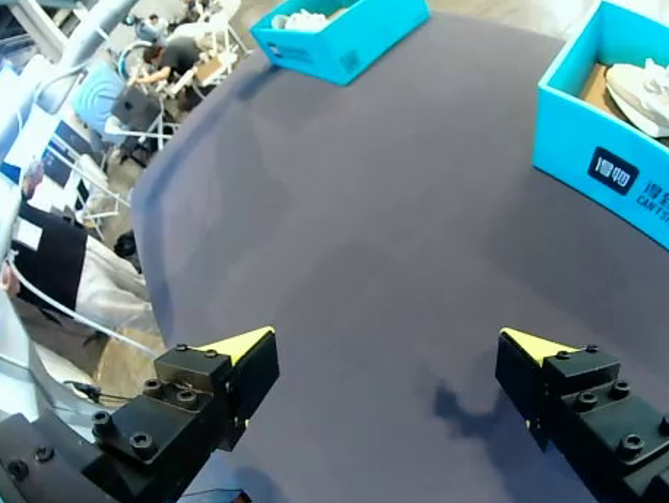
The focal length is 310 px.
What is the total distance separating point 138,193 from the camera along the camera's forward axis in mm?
895

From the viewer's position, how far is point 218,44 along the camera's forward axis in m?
2.126

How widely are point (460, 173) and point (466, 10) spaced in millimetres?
2287

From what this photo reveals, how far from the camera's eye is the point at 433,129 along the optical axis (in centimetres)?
43.1

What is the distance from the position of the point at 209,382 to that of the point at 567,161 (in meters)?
0.385

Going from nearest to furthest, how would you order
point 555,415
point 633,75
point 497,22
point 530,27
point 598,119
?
point 555,415
point 598,119
point 633,75
point 497,22
point 530,27

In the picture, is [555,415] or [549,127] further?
[549,127]

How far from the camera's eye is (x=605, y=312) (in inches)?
9.34

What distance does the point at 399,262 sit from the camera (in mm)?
383

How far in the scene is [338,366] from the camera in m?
0.372

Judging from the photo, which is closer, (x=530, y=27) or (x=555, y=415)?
(x=555, y=415)

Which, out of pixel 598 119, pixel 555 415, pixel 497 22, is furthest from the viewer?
pixel 497 22

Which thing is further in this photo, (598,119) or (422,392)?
(422,392)

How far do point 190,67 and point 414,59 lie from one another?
243.6 cm

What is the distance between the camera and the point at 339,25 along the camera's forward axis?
46.5 centimetres

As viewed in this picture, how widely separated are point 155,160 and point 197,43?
7.217 feet

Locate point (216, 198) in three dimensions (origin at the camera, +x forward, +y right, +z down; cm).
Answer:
(62.3, -25.7, -10.8)

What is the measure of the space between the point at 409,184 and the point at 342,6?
74.7cm

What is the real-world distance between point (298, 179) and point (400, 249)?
0.773ft

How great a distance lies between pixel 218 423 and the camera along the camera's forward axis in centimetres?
7.3

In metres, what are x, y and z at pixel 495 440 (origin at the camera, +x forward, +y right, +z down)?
(0.253, 0.161, 0.212)

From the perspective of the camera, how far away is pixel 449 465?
266 mm

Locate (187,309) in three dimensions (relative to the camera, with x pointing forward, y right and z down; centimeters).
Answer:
(54.7, -28.9, 11.6)
